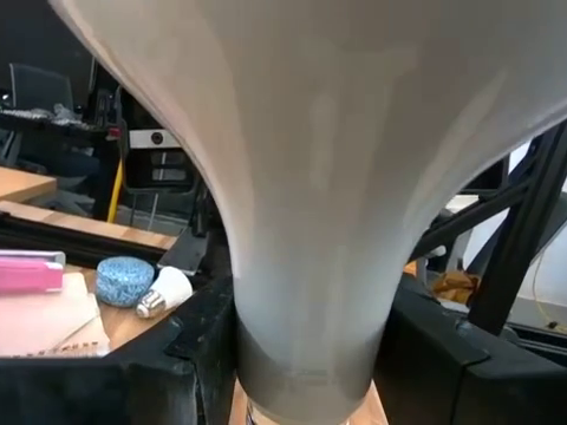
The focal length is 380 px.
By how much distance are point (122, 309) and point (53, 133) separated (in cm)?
167.9

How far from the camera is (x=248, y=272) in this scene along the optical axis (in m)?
0.076

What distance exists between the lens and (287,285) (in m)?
0.072

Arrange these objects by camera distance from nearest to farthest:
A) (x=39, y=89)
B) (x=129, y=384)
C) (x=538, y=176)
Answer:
(x=129, y=384) < (x=538, y=176) < (x=39, y=89)

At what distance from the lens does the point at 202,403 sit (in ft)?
0.192

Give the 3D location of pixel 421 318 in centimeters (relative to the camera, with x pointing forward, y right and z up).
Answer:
(7.4, 2.6, -2.0)

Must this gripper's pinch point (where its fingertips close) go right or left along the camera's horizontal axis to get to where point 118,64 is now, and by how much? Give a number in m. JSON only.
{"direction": "left", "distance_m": 0.027}

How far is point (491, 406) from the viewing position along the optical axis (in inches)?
2.06

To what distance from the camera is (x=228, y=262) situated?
0.474 m

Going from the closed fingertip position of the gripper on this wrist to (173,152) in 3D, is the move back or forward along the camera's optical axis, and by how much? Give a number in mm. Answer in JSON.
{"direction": "forward", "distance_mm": 89}

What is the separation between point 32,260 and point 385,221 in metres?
0.419

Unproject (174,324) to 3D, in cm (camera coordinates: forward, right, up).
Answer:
(6.7, -2.0, -2.0)

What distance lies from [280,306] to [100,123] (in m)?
2.161

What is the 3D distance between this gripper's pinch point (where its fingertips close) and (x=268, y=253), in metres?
0.042

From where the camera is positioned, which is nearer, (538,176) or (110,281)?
(110,281)

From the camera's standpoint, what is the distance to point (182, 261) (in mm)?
503

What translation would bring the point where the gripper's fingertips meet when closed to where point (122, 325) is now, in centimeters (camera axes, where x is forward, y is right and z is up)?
(26.9, -16.7, -9.6)

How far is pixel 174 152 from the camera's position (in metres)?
0.198

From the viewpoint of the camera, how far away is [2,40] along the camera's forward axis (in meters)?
2.591

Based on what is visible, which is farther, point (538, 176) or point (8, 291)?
point (538, 176)

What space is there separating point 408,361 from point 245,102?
2.21 inches

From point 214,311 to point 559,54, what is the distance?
6.6cm

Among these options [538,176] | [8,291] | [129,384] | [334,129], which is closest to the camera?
[129,384]

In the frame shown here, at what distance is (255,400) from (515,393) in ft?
0.179

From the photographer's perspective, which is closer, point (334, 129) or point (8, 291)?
point (334, 129)

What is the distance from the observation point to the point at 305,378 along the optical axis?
79 millimetres

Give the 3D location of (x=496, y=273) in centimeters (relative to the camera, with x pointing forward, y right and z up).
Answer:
(51.1, 27.3, -7.9)
